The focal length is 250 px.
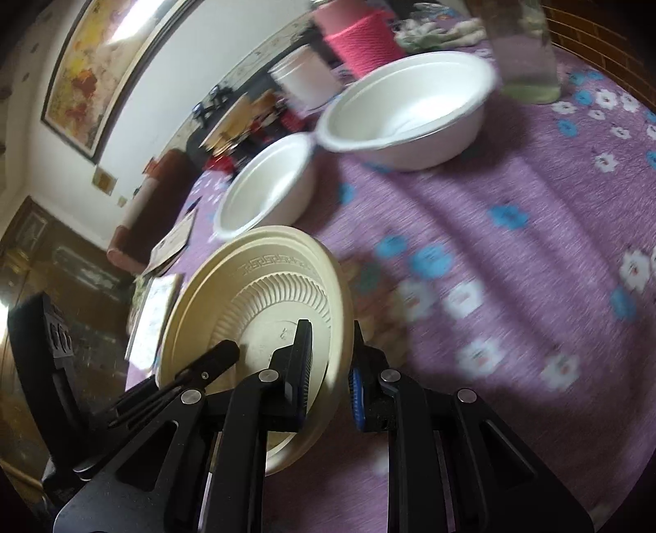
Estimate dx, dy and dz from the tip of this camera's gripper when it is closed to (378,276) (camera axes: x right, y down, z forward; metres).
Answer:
(0.032, -0.031, 0.025)

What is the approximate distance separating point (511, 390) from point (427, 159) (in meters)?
0.147

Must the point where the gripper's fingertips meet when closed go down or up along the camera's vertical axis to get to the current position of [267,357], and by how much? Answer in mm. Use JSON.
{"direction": "down", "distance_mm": 25}

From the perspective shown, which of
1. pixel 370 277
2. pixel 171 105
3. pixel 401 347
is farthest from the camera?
pixel 171 105

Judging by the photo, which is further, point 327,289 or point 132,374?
point 132,374

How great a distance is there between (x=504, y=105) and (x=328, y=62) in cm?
127.4

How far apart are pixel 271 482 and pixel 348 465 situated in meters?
0.064

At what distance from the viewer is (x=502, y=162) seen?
0.430ft

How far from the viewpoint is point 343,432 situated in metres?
0.118

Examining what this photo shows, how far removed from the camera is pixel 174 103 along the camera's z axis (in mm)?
1264

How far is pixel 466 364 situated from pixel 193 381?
0.506 feet

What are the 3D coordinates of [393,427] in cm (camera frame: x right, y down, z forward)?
(2.1, 4.8, 6.3)

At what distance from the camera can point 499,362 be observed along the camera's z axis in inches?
3.53

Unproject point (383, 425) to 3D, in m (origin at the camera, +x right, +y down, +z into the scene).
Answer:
(0.018, 0.049, 0.066)

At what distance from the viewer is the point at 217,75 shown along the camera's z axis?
3.840 ft

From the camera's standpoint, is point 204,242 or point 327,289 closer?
point 327,289

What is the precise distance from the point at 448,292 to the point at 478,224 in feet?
0.150

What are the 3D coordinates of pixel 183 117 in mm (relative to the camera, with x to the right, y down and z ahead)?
(-1014, -1087, 1378)

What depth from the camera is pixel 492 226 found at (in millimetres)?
121

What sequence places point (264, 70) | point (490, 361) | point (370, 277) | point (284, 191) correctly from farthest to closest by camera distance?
point (264, 70)
point (284, 191)
point (370, 277)
point (490, 361)

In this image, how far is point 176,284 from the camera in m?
0.365

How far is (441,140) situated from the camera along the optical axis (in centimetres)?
12.9

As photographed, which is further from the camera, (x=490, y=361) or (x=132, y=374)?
(x=132, y=374)

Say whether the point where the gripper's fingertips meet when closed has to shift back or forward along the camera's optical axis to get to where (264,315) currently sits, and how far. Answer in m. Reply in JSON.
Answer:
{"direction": "forward", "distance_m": 0.051}

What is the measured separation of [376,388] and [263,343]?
0.114 meters

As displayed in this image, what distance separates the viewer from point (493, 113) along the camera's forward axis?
5.95 inches

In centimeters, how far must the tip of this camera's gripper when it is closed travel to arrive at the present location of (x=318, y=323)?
2.6
